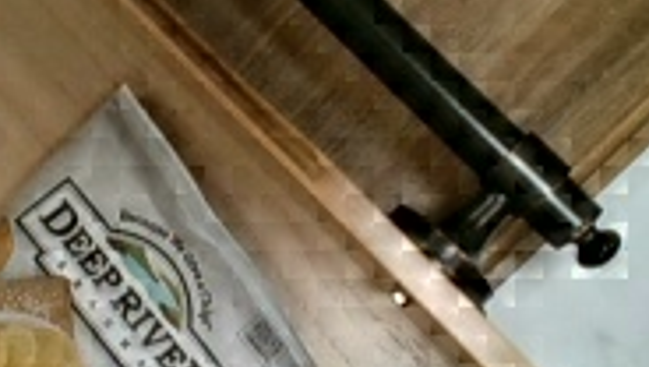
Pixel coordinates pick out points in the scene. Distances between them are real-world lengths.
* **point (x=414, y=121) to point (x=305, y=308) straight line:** 90 mm
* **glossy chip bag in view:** Yep
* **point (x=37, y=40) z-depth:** 439 mm
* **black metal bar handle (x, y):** (x=428, y=97)
